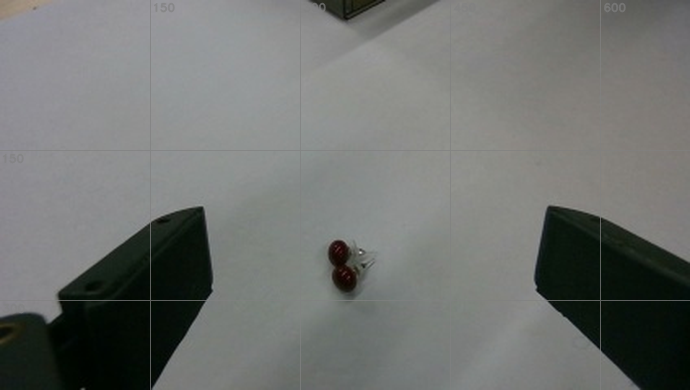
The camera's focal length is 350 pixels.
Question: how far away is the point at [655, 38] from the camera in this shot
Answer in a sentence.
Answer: The depth is 23.0 cm.

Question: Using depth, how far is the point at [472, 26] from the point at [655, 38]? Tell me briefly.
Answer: Estimated: 11.6 cm.

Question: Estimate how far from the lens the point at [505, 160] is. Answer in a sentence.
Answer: I'd estimate 18.1 cm.

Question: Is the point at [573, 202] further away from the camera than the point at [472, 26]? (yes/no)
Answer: No.

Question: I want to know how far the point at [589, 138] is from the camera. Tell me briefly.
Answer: Close to 18.7 cm.

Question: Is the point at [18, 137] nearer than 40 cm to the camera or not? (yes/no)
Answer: Yes.

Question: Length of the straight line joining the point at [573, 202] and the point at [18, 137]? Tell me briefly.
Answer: Roughly 30.6 cm.

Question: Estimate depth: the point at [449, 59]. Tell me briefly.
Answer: Around 22.8 cm.

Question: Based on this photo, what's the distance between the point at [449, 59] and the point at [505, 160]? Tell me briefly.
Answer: 8.5 cm

